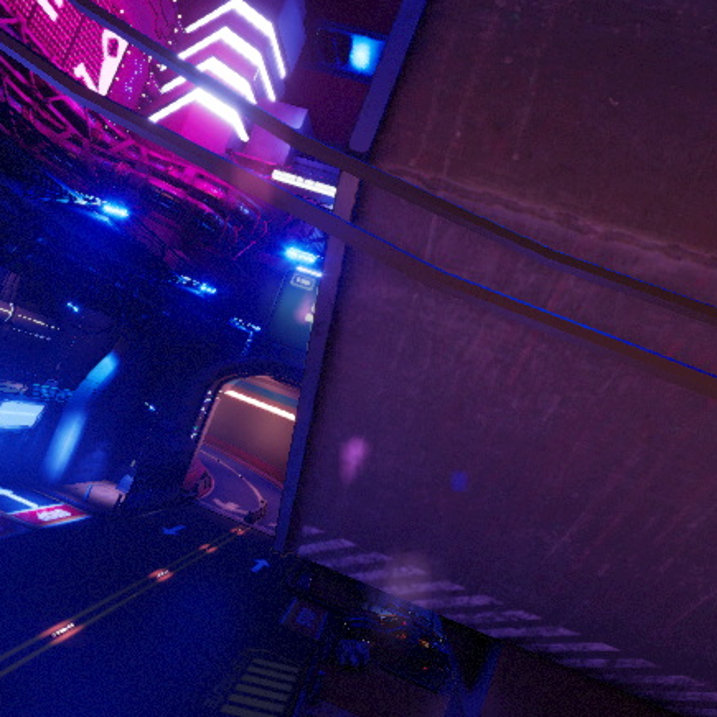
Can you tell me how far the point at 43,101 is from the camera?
25889mm

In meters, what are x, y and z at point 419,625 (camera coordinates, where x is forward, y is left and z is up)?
(24.67, -2.81, -12.58)

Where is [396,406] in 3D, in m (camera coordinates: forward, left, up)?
(4.72, -0.33, -0.43)

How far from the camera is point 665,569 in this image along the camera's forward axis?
16.0 feet

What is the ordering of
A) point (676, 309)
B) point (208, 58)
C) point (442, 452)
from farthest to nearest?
point (208, 58)
point (442, 452)
point (676, 309)

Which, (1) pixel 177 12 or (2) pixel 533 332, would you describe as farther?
(1) pixel 177 12

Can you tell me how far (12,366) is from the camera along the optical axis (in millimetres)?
34212

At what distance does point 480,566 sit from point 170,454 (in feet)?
110

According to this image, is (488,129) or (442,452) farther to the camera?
(442,452)

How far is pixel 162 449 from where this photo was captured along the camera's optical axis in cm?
3537

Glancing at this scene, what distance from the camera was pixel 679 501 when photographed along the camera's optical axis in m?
4.41

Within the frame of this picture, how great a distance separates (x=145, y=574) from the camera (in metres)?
22.9

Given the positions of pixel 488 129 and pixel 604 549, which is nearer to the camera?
pixel 488 129

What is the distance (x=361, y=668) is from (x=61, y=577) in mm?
12626

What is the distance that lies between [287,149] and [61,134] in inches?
707

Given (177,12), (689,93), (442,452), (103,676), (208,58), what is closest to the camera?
(689,93)

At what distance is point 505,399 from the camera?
4353 millimetres

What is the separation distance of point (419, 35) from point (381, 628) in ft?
83.1

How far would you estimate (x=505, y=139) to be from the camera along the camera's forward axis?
359 centimetres

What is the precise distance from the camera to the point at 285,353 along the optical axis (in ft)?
119

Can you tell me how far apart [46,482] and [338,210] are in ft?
104

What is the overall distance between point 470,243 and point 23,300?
37321 millimetres

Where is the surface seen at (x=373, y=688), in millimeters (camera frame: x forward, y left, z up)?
(20333, -542, -12904)
